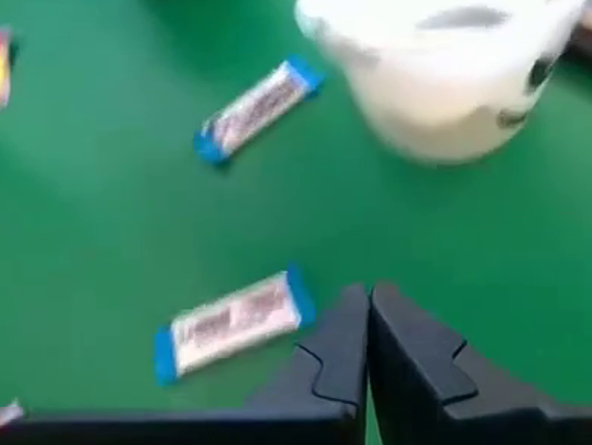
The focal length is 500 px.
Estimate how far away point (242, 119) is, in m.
0.34
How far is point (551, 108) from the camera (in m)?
0.30
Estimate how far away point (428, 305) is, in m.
0.26
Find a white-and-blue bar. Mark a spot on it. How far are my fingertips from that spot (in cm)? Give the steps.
Where the fingertips would meet: pixel (370, 302), depth ≈ 10.9 cm
White-and-blue bar: pixel (236, 322), depth ≈ 27.3 cm
Forward = object depth − fingertip depth = 27.3 − 10.9 = 16.4 cm
Right of the fingertips ≈ -5.8 cm
Down from the fingertips ≈ 3.9 cm
Total distance = √(forward² + right² + down²) = √(16.4² + (-5.8)² + 3.9²) = 17.8 cm
